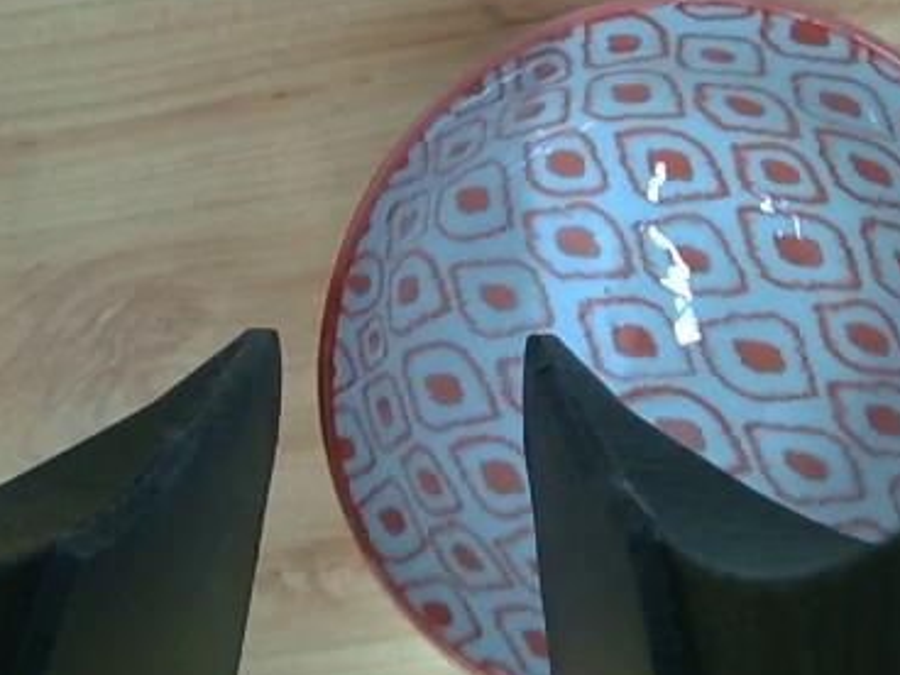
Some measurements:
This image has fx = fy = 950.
the red-patterned bowl @ (744, 289) horizontal side vs hand: Right.
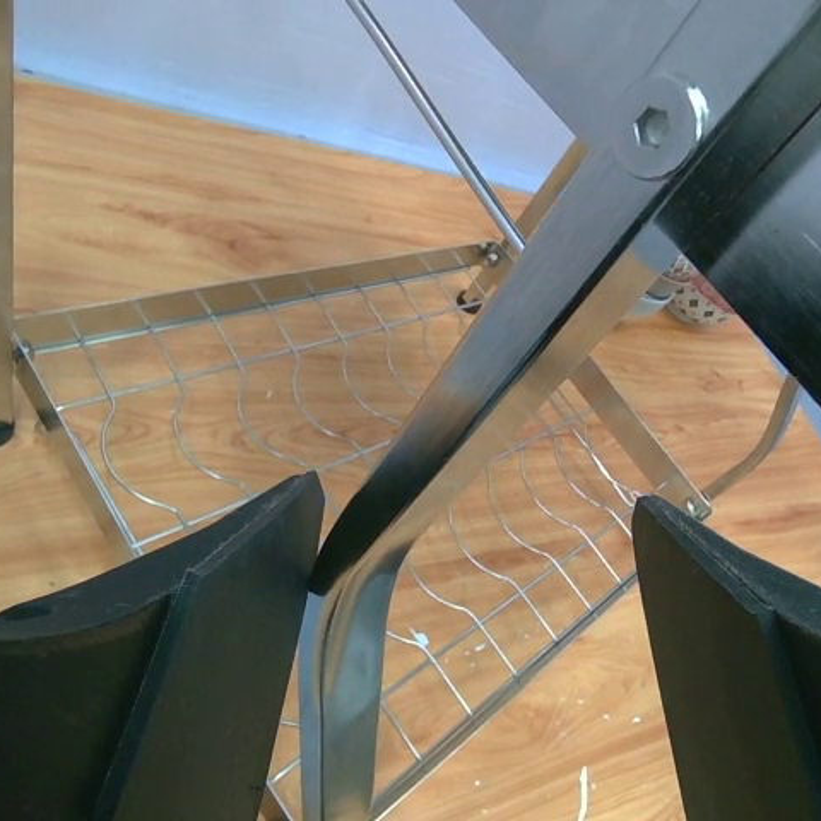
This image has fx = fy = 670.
the chrome leg bar @ (573, 325) horizontal side vs hand: Right.
